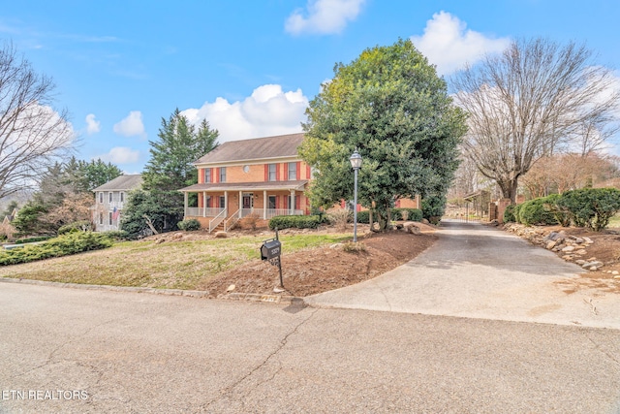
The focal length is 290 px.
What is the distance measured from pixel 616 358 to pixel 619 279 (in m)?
3.87

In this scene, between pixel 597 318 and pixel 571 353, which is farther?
pixel 597 318

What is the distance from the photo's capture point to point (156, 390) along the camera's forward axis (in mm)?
2773

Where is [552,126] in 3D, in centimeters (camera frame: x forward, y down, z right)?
(1800, -495, 1493)

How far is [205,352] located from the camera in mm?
3541

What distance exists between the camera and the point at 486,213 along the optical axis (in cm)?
3350

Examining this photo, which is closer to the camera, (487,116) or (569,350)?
(569,350)

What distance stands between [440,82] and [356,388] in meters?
12.3

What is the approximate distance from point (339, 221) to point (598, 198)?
33.4 feet

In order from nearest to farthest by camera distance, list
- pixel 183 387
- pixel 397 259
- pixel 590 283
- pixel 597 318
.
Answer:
pixel 183 387 → pixel 597 318 → pixel 590 283 → pixel 397 259

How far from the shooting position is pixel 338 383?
2809 millimetres

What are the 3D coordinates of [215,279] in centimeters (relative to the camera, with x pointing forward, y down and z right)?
(686, 170, -222)

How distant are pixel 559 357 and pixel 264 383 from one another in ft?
10.6

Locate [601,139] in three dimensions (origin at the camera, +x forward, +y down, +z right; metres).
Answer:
(20.47, -4.75, 20.37)

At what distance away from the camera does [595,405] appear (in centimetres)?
238

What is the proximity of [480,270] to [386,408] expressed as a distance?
6064 millimetres

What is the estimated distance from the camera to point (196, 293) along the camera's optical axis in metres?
6.24

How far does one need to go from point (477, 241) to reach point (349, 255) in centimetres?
718

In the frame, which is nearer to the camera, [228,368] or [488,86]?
[228,368]

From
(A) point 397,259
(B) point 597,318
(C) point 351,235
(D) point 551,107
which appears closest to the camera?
(B) point 597,318

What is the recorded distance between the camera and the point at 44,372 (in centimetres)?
315

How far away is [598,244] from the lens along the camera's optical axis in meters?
8.23

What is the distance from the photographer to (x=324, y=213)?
805 inches
